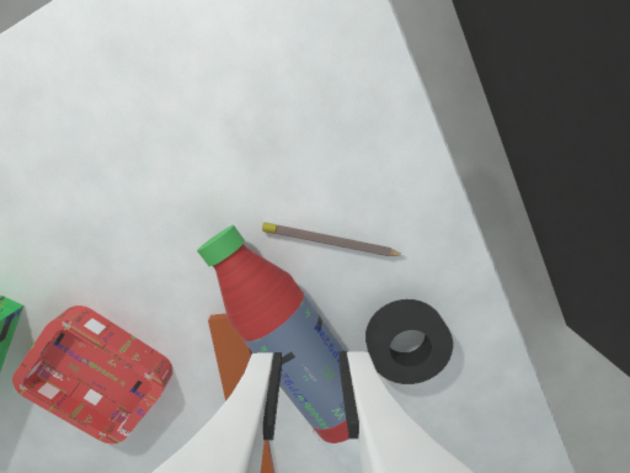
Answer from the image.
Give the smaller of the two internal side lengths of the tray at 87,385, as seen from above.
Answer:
6.7cm
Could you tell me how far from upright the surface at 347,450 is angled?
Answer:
90°
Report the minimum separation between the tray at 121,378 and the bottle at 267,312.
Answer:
8.1cm
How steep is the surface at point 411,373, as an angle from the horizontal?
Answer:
0°
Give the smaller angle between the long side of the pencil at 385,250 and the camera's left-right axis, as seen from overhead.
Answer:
12°
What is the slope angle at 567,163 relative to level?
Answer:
90°
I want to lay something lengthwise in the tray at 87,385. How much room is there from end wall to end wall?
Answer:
8.3cm
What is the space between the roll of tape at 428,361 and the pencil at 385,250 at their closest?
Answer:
3.8cm
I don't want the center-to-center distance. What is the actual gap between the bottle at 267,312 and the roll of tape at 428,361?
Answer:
1.1cm
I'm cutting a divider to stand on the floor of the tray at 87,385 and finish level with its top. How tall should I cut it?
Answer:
1.4cm
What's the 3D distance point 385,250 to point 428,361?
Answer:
9.4cm
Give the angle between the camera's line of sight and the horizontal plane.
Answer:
73°
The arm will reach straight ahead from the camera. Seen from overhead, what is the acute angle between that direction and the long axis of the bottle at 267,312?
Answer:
34°
